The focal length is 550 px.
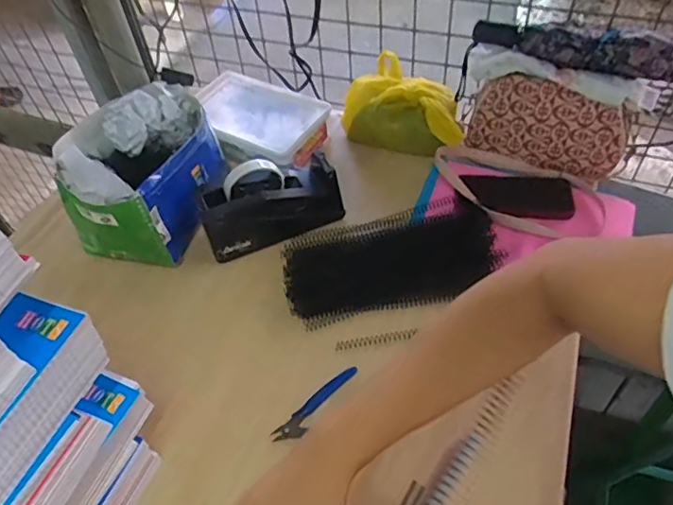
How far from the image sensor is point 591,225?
2.731ft

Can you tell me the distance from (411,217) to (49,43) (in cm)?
89.0

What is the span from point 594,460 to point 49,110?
5.191ft

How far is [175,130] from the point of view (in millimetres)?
846

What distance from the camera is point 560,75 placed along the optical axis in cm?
78.7

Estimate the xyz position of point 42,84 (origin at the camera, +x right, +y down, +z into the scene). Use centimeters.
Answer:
(-69.4, -39.5, 128.9)

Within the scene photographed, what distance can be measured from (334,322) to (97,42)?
2.585ft

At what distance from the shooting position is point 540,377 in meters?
0.59

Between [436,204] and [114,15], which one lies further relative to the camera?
[114,15]

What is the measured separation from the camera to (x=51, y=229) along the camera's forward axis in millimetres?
870

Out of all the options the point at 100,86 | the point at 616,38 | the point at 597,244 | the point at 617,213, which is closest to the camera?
the point at 597,244

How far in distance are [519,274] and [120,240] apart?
586mm

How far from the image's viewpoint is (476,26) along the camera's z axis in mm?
832

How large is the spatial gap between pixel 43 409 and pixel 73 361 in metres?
0.04

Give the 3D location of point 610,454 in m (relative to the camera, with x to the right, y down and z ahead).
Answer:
(0.647, 0.477, 1.319)

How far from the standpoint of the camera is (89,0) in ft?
3.28

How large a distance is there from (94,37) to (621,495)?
146.7cm

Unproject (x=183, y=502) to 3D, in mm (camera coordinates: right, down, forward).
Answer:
(-165, 271, 595)

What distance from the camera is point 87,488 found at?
52.8 centimetres

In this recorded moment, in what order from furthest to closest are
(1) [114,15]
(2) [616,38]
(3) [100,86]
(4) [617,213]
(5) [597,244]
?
(3) [100,86] → (1) [114,15] → (4) [617,213] → (2) [616,38] → (5) [597,244]

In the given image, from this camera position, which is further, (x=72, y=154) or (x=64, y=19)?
(x=64, y=19)

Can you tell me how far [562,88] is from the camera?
2.590 feet
